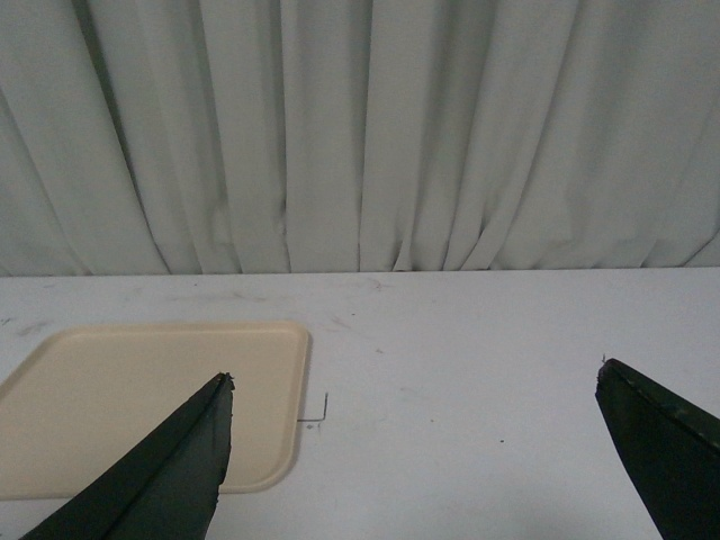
Tell me the distance from the viewpoint to the surface at (669, 271). (in cm) Just the number.
66.1

Give me the range from the camera to the surface at (675, 466). (in cm) Just the number.
7.8

farther from camera: the surface at (189, 449) or the surface at (682, 226)?
surface at (682, 226)

Distance of the surface at (134, 198) from the lens, in cm? Just the number.
58.3

